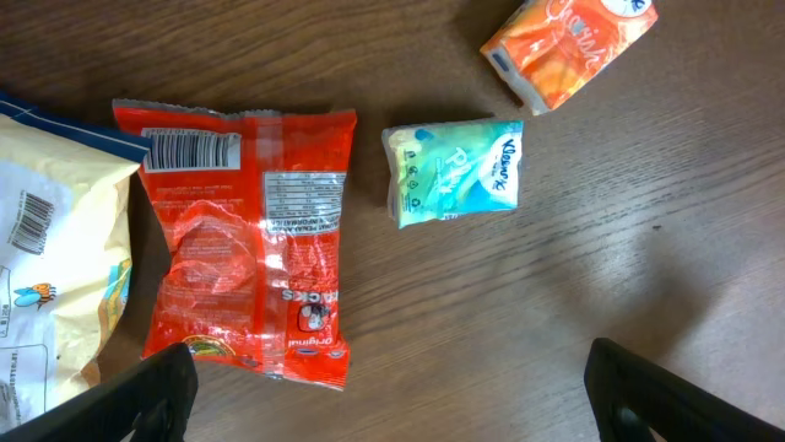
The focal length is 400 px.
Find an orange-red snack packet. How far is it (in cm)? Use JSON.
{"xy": [243, 171], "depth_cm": 18.5}
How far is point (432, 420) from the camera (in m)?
0.293
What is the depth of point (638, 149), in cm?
26.2
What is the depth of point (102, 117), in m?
0.202
